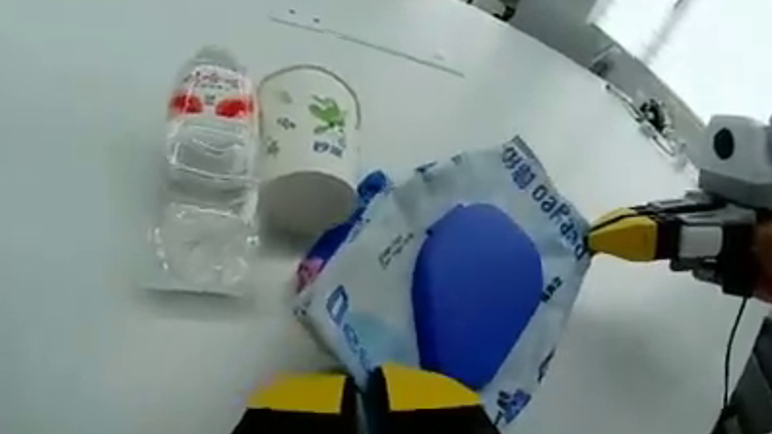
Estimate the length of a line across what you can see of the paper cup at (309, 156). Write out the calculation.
True size ≈ 10.1 cm
Edges: (309, 66), (309, 235)
Apparent size = 235 - 66 = 169 px
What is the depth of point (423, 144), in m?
0.376
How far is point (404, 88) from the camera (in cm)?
44.9
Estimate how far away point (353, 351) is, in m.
0.116
